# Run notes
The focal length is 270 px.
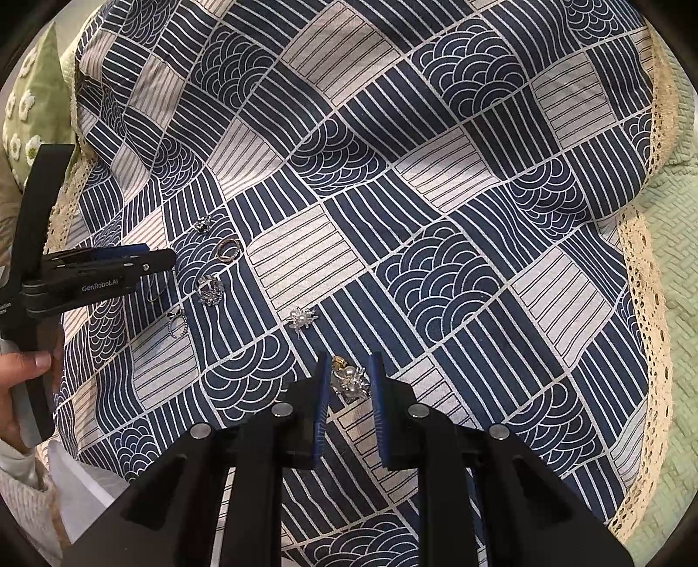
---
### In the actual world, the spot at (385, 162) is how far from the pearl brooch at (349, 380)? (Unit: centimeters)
18.6 cm

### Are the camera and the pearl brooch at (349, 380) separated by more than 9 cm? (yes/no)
yes

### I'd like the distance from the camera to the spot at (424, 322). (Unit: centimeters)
17.6 cm

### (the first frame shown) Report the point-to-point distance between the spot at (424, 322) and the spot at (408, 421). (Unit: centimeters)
10.8 cm

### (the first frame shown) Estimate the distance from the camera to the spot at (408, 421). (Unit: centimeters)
7.5 cm

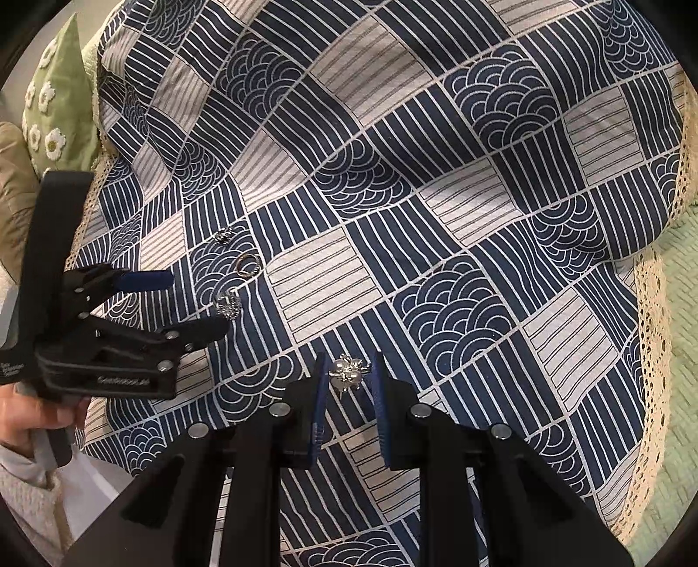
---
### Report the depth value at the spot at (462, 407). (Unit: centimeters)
15.8 cm

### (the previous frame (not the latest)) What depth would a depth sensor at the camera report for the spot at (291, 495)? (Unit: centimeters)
13.7 cm

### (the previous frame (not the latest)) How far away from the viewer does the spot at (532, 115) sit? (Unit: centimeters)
14.5 cm

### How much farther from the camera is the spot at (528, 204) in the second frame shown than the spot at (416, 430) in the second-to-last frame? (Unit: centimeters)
12.0 cm

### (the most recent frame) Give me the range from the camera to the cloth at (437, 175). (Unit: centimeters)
20.5 cm

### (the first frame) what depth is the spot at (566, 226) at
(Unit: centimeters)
18.0 cm

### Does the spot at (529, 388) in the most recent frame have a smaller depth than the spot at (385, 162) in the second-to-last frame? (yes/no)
yes

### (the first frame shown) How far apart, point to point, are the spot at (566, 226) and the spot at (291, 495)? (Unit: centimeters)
31.1 cm

